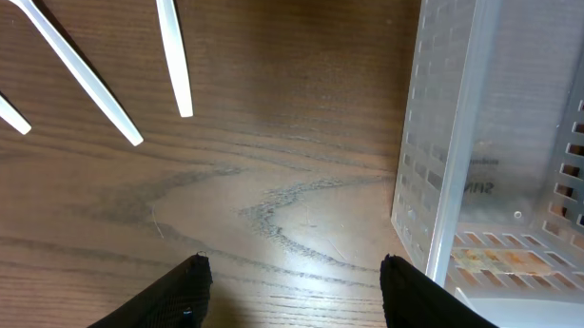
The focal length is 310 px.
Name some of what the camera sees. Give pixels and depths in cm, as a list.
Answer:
- spoon handles (173, 48): 18.9 cm

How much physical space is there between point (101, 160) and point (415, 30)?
0.720 feet

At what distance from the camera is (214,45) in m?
0.189

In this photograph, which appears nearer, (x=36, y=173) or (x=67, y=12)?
(x=67, y=12)

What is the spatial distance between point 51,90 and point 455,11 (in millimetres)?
235

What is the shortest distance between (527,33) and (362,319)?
22.8 centimetres

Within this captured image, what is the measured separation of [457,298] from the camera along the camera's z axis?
15.1cm

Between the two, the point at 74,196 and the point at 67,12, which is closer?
the point at 67,12

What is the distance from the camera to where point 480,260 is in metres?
0.178

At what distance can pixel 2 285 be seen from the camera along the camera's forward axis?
0.229m

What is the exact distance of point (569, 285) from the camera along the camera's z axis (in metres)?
0.161

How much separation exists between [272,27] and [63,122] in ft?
0.487

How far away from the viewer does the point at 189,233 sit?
0.220 metres

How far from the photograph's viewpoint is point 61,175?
0.208 metres

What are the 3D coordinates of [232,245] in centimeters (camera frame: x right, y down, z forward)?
(-4.3, 5.9, 22.3)

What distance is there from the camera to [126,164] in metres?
0.207

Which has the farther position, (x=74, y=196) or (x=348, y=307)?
(x=348, y=307)

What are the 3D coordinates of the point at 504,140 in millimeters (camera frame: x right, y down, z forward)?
(143, -16, 205)
